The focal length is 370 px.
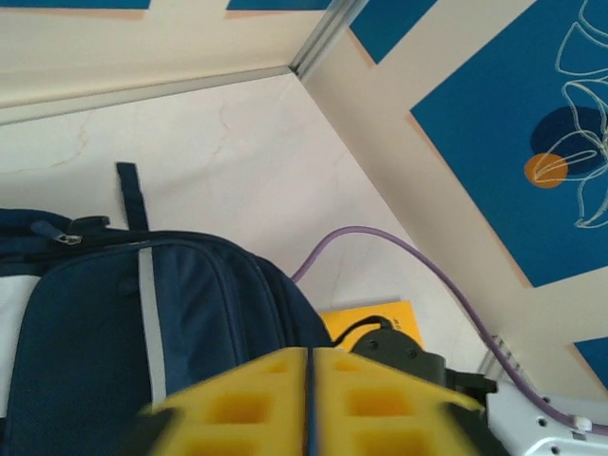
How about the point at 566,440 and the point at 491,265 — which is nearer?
the point at 566,440

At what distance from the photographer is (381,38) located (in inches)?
27.97

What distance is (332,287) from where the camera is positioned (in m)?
0.604

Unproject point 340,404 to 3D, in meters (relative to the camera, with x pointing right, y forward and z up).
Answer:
(0.006, 0.065, -0.031)

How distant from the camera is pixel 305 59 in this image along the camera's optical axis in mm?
804

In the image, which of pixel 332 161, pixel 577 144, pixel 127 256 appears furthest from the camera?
pixel 332 161

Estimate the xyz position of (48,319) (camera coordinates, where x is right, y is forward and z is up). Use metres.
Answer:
(-0.225, 0.325, -0.081)

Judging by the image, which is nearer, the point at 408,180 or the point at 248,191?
the point at 248,191

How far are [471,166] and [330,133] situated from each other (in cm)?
28.2

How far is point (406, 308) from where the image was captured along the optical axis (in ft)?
2.145

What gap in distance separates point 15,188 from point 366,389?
0.490m

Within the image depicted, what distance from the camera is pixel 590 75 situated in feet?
1.773

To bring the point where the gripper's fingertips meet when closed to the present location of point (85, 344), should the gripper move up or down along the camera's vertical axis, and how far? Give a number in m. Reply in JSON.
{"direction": "down", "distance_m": 0.067}

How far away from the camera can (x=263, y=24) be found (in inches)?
24.96

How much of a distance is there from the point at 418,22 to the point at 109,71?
20.36 inches

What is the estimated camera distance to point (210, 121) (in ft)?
2.012

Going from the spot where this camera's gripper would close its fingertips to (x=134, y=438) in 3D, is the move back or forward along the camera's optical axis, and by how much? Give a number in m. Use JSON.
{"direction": "back", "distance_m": 0.037}

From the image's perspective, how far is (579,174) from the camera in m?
0.592

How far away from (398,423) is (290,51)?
811mm

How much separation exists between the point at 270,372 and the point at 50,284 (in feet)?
1.126

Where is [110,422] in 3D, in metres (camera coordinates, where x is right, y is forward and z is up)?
(-0.158, 0.301, -0.159)

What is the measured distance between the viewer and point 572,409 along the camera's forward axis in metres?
0.278

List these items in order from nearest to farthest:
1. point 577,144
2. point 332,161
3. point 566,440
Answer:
point 566,440, point 577,144, point 332,161

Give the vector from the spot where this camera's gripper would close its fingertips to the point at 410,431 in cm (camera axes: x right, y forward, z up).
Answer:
(1.5, -3.5, 0.3)

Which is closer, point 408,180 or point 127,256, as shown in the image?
point 127,256

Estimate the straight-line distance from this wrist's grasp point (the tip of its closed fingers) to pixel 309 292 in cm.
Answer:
48.7

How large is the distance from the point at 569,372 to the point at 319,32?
83.9 cm
